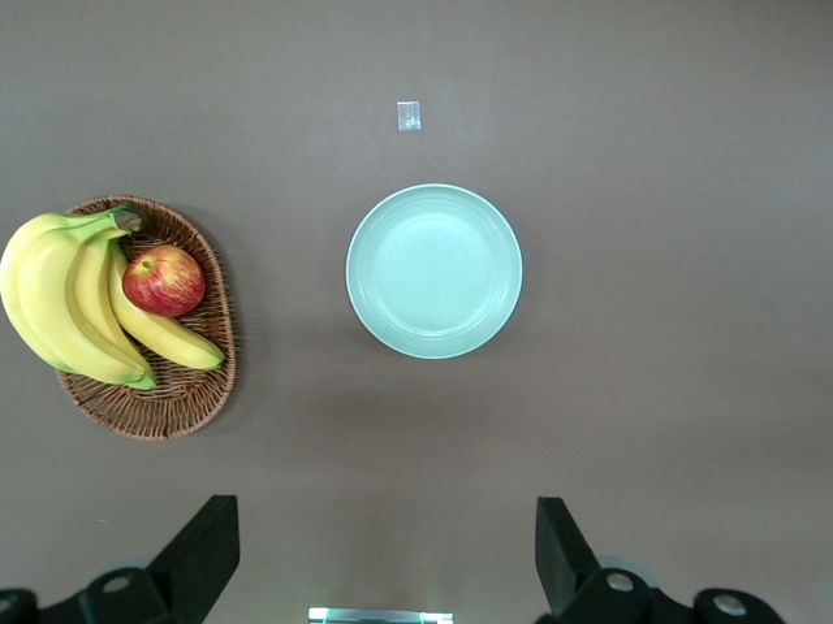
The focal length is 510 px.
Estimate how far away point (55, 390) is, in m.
0.610
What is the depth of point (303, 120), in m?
0.553
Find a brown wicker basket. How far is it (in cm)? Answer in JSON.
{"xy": [189, 397], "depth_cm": 60.3}
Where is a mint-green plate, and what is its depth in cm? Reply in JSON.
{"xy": [435, 267], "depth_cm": 58.4}
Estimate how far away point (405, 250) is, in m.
0.579
